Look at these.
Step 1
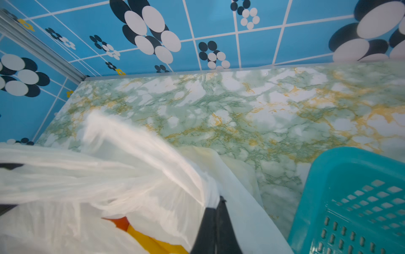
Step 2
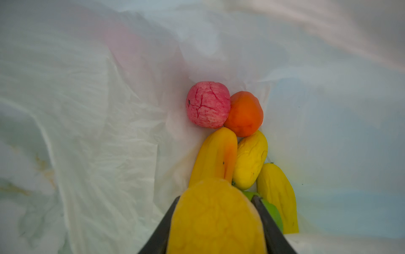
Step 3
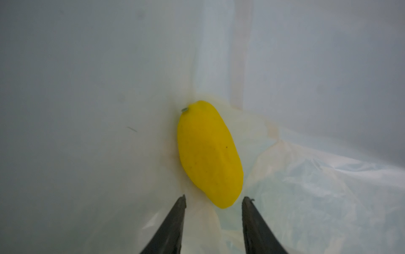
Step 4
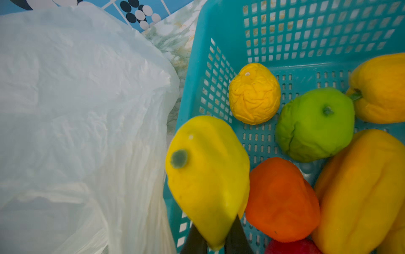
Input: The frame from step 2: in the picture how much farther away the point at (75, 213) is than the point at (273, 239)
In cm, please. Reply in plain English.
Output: From the camera, the point at (75, 213) is more distant than the point at (273, 239) by 6.5 cm.
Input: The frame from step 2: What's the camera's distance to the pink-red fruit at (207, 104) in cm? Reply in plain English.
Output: Judging by eye, the pink-red fruit at (207, 104) is 19.1 cm from the camera.
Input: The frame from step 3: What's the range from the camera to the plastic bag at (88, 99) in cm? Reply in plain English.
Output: The range from the camera to the plastic bag at (88, 99) is 8.8 cm.
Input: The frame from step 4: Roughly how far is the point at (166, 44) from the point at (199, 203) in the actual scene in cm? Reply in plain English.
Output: The 3D distance between the point at (166, 44) and the point at (199, 203) comes to 36.3 cm.
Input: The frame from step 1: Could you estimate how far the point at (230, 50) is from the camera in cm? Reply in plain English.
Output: The point at (230, 50) appears at a camera distance of 35.3 cm.
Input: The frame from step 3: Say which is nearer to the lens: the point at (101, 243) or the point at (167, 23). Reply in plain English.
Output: Of the point at (167, 23) and the point at (101, 243), the one nearer the lens is the point at (101, 243).
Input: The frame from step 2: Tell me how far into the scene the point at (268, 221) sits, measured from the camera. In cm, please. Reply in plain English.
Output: The point at (268, 221) appears at a camera distance of 7.1 cm.
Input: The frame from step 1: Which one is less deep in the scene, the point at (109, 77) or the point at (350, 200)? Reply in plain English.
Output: In the depth comparison of the point at (109, 77) and the point at (350, 200), the closer one is the point at (350, 200).
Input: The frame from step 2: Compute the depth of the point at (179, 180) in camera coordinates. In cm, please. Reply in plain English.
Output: The image puts the point at (179, 180) at a depth of 18.7 cm.
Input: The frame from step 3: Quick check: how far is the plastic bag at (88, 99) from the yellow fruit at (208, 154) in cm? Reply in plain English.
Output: The plastic bag at (88, 99) and the yellow fruit at (208, 154) sit about 9.2 cm from each other.
